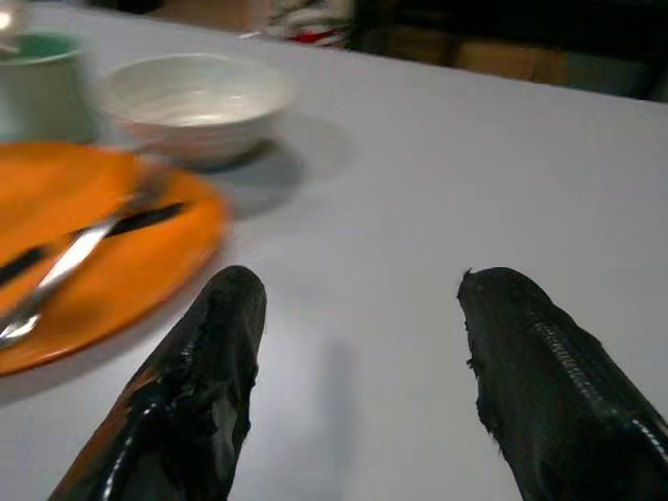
Range to the white bowl seen at (193,104)?
A. 16.1 inches
B. 9.2 inches
Answer: A. 16.1 inches
Checking: how far is the fork seen at (63,273) from my camera right now?
A. 15.5 inches
B. 4.2 inches
C. 6.5 inches
D. 10.1 inches
Answer: D. 10.1 inches
Work out how far the spot at pixel (98,260) is from the camera's viewpoint.
A. 6.2 inches
B. 10.6 inches
C. 18.2 inches
D. 3.6 inches
Answer: B. 10.6 inches
i need the depth for the spot at pixel (58,431)
A. 24.6 inches
B. 7.6 inches
C. 44.3 inches
D. 13.7 inches
Answer: B. 7.6 inches
4 inches: is the spot at pixel (386,413) farther than that from the camera?
A. No
B. Yes
Answer: B. Yes
What is the direct line distance between the spot at pixel (386,413) and the white bowl seen at (193,104)?
A. 13.3 inches
B. 22.1 inches
Answer: A. 13.3 inches
the depth at the spot at pixel (590,356)?
A. 4.8 inches
B. 2.5 inches
C. 1.3 inches
D. 0.7 inches
Answer: B. 2.5 inches
Tell me how far it is between the spot at pixel (58,431) and the fork seen at (63,273).
A. 4.0 inches
B. 1.8 inches
C. 2.7 inches
Answer: A. 4.0 inches
